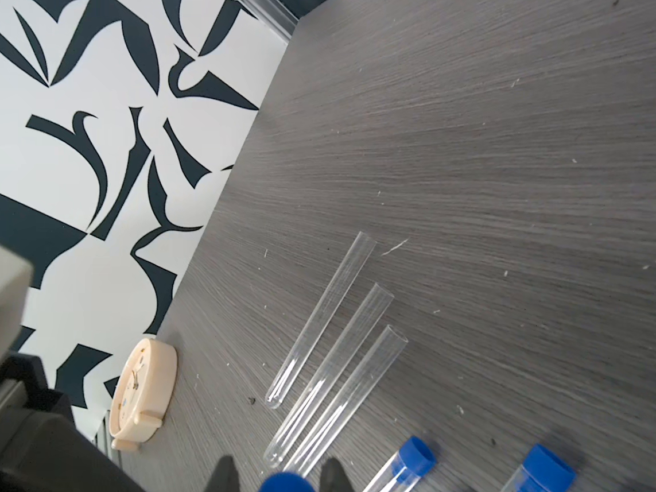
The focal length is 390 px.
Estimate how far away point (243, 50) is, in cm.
69.2
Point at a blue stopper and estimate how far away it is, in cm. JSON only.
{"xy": [550, 475], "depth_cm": 14.8}
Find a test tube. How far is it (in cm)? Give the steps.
Position in the image: (363, 245)
Edge pixels: (267, 406), (368, 236)
Apparent span = √((368 − 267)² + (406 − 236)²) = 198 px
True span ≈ 15.8 cm
Depth = focal length × true span / apparent span = 390 × 15.8 / 198 = 31.1 cm
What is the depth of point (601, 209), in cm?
18.0
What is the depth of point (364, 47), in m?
0.45
